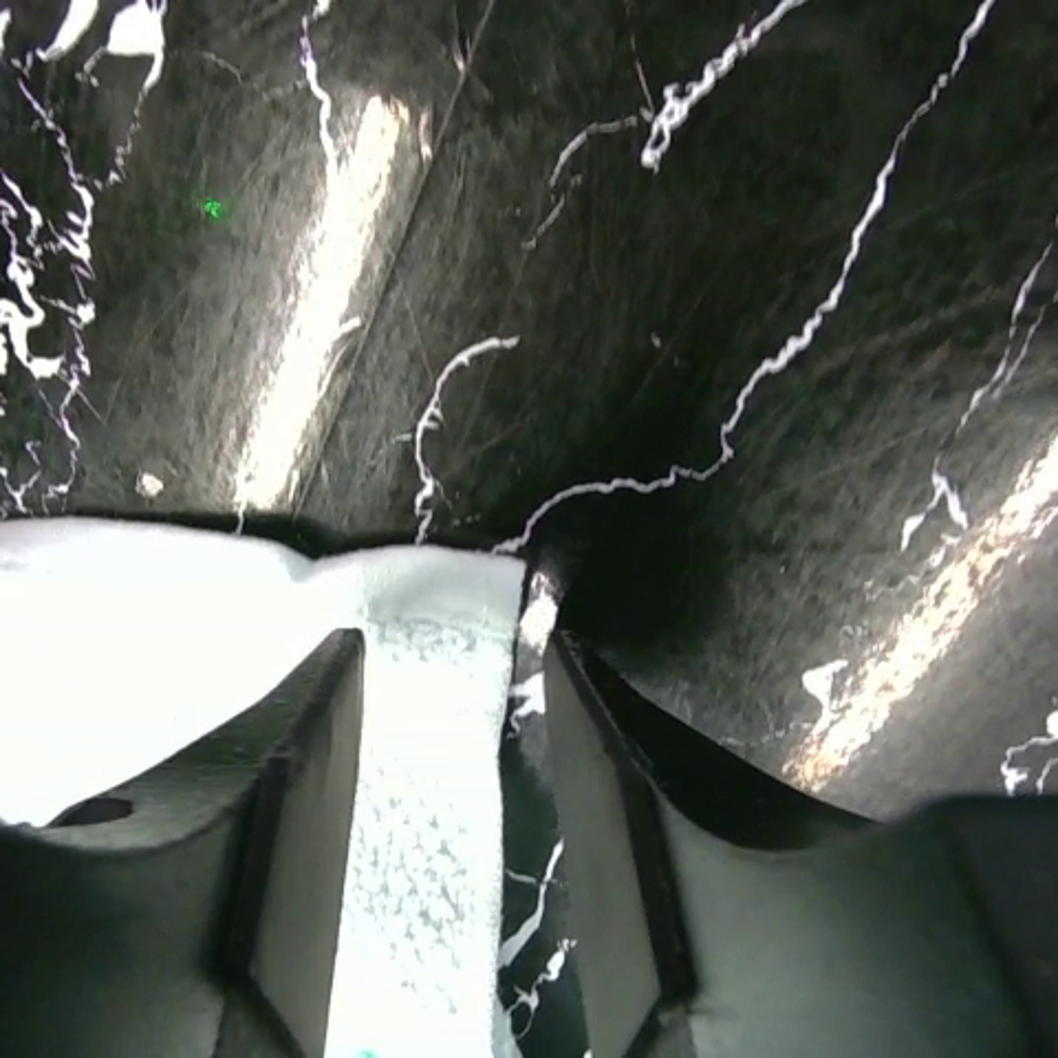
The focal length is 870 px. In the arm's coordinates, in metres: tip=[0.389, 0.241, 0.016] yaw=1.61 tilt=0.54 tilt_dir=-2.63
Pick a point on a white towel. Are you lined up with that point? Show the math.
White towel: at (9, 666)
Spot straight below the gripper: (458, 640)
Offset right in the image: about -0.097 m
Offset up in the image: about -0.017 m
Image right, in the arm's axes = (cos(yaw), sin(yaw)) = (cos(1.61), sin(1.61)) = (-0.039, 0.999)
Image up, in the arm's axes = (-sin(yaw), cos(yaw)) = (-0.999, -0.039)
Move = offset right * image right + offset up * image up = -0.097 * (-0.039, 0.999) + (-0.017) * (-0.999, -0.039) = (0.021, -0.096) m
New position = tip + move = (0.389, 0.241) + (0.021, -0.096) = (0.410, 0.145) m
Distance to move = sqrt(0.021^2 + (-0.096)^2) = 0.098 m
Lined up (within 0.02 m)? 0.098 >= 0.02, so no
